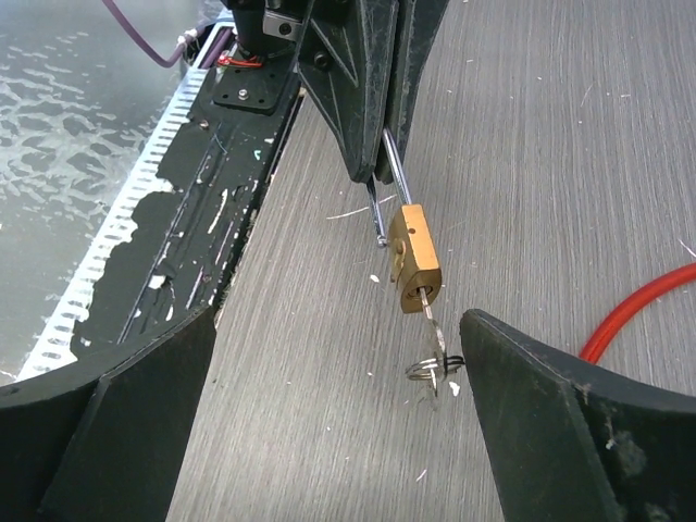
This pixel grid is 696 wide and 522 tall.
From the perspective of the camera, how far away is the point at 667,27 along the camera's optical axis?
1.621 ft

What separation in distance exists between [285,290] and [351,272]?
58 mm

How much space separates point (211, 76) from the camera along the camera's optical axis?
47.4 centimetres

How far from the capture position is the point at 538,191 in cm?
39.3

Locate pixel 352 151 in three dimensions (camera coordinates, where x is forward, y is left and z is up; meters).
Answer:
(0.174, -0.004, 0.047)

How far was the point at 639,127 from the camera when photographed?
0.42m

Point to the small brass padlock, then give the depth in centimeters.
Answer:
(415, 259), 13.0 centimeters

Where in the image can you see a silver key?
(430, 326)

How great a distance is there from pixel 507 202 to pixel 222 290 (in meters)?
0.27

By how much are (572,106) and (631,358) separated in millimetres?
267

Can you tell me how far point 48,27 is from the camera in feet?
1.73

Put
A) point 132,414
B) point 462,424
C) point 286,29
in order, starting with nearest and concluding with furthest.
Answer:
point 132,414
point 286,29
point 462,424

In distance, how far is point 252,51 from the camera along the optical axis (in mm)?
469

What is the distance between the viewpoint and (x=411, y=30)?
163mm

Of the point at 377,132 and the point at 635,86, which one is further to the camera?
the point at 635,86

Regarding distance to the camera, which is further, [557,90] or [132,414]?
[557,90]

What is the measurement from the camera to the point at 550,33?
49.7cm

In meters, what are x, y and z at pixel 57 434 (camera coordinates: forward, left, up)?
(0.068, 0.046, -0.027)

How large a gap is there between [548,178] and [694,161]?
5.62 inches
